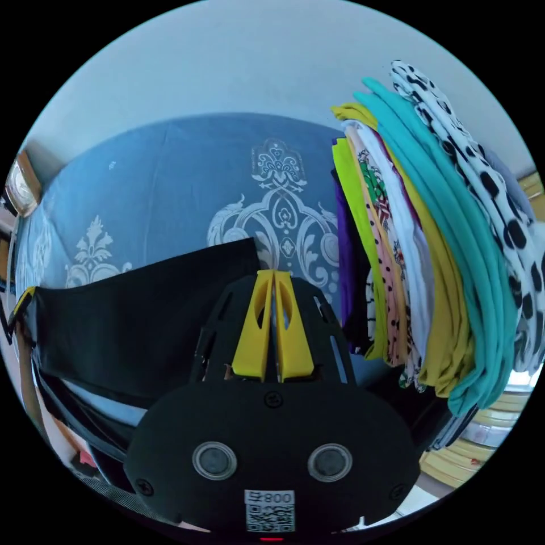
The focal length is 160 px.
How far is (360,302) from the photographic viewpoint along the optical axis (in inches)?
9.16

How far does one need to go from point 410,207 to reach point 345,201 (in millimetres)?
141

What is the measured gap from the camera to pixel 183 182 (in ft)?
0.893

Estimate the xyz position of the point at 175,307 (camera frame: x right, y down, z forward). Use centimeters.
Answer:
(-17.6, 5.4, 25.0)

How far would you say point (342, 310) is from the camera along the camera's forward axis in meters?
0.280

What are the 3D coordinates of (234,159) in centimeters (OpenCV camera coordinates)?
(-9.0, -26.4, 29.5)

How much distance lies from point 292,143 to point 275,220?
24.0 centimetres

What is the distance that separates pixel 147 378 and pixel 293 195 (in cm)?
48.6

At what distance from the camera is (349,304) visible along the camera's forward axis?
25.5 cm

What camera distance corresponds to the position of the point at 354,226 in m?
0.252

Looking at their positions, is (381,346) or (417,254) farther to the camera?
(381,346)

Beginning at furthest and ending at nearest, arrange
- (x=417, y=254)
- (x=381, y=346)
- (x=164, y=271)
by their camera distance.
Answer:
(x=164, y=271), (x=381, y=346), (x=417, y=254)

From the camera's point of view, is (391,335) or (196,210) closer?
(391,335)

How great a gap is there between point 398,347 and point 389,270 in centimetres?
10.9

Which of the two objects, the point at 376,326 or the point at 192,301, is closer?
the point at 376,326

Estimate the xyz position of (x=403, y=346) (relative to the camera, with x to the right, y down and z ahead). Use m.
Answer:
(0.171, 0.090, 0.157)

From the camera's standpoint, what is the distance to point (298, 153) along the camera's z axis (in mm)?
328

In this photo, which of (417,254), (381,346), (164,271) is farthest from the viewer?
(164,271)

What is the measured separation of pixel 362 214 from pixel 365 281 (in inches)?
4.14

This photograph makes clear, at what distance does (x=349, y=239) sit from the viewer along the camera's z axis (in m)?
0.264

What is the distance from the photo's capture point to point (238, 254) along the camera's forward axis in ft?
0.919

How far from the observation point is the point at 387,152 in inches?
5.39

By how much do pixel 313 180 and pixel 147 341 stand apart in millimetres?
488
